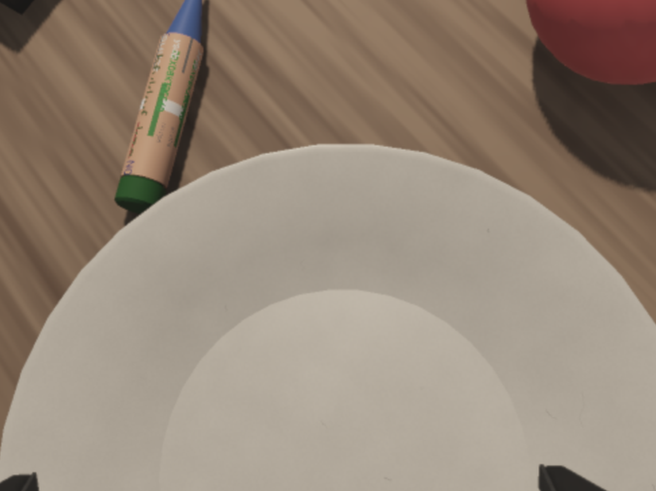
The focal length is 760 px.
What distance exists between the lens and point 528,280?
0.231 meters

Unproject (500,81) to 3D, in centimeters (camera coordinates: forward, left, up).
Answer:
(26.7, -6.1, 5.8)

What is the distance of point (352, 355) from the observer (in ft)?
0.791

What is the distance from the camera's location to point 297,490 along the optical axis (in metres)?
0.231

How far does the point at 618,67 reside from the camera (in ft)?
0.747

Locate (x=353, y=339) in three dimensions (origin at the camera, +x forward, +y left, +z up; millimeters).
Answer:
(242, -8, -30)

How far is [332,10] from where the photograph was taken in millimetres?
281

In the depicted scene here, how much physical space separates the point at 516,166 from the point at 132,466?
0.158 meters

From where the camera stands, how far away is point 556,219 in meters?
0.226

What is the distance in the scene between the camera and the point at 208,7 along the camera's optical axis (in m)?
0.286

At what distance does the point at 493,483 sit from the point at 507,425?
0.017m

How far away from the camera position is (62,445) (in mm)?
228

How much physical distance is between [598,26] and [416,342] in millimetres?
108

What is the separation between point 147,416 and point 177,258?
5.0 cm
